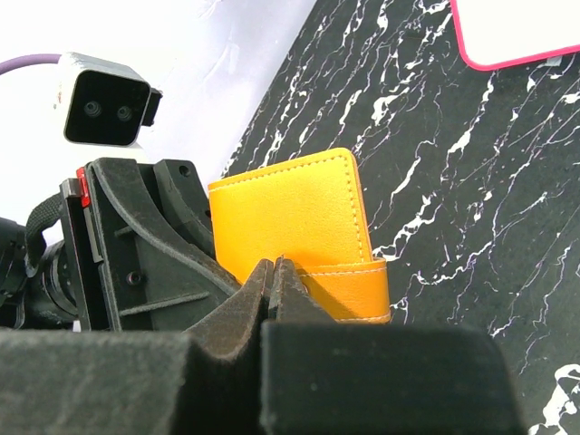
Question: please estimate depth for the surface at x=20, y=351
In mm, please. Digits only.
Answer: 32

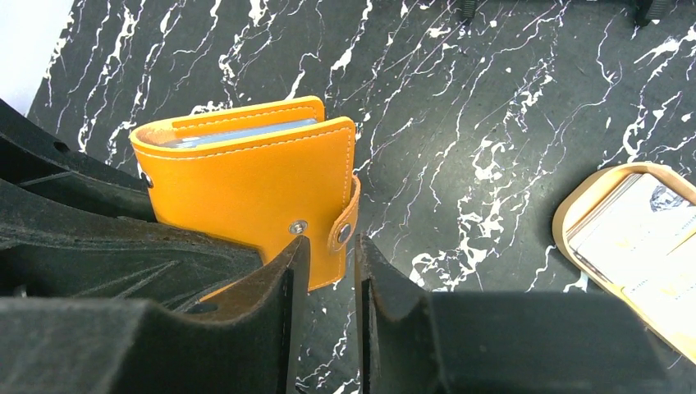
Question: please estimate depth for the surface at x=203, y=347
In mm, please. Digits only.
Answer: 47

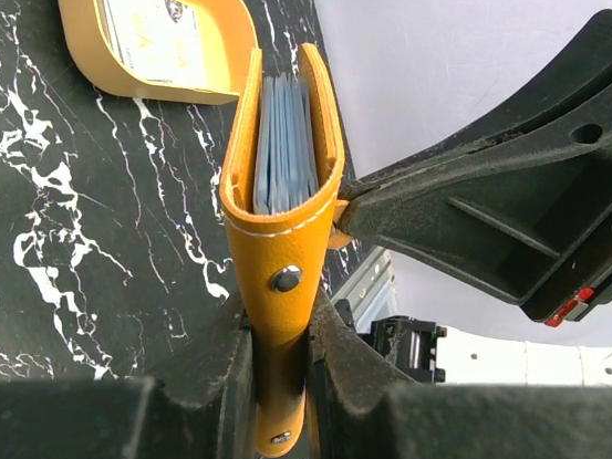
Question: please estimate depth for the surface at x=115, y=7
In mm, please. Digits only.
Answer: 334

